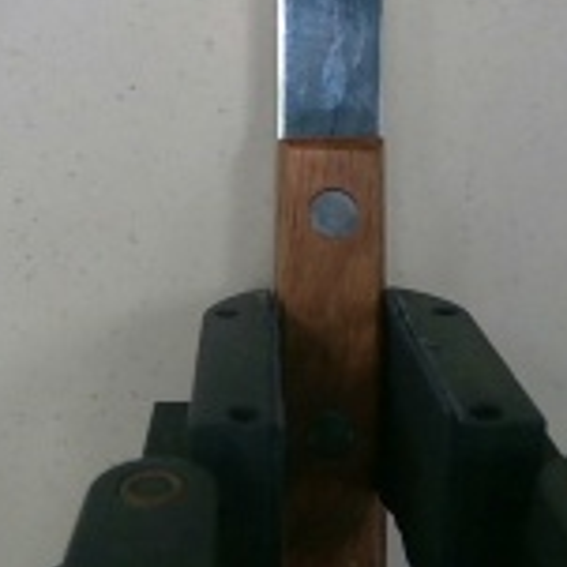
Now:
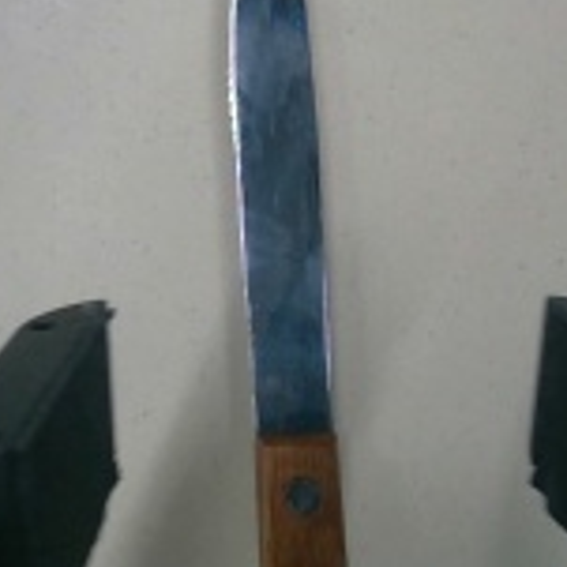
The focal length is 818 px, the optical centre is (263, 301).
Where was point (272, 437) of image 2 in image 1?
[300, 138]
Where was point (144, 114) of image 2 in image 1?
out of view
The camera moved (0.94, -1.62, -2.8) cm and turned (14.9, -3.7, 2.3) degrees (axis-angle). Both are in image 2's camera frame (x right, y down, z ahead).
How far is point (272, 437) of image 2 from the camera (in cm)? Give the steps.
Same point in image 1: (300, 138)
Lens distortion: small
Without the rotation = (300, 138) rotated by (-14.9, 3.7, -2.3) degrees = (350, 350)
Disparity in y = 350 - 437 = -87 px
Pixels from centre = 350 - 301 = 49 px
Depth = (focal length * move down - pixels from centre * move ahead) / disparity = (818 * (-1.62) - 49 * (-2.8)) / (-87) = (-1325.16 - (-137.2)) / (-87) = -1187.96 / (-87) = 13.7 cm
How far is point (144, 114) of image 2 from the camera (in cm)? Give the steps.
Same point in image 1: out of view, so can't triangulate
Estimated depth ≈ 15.6 cm
